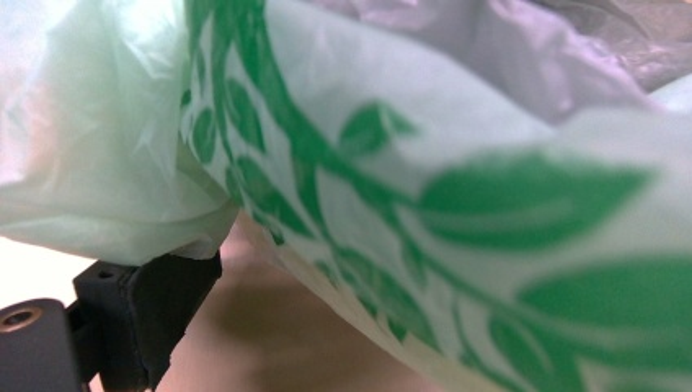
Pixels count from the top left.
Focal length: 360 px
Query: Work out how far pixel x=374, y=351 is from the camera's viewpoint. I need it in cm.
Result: Approx. 11.5 centimeters.
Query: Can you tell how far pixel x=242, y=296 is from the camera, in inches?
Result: Approx. 4.8 inches.
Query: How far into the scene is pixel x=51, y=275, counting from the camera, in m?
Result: Approx. 0.116 meters.
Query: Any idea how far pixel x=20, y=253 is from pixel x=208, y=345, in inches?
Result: Approx. 2.9 inches.
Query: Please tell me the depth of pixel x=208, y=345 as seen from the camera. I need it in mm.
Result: Approx. 115 millimeters.
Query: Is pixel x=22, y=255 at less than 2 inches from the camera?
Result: No.
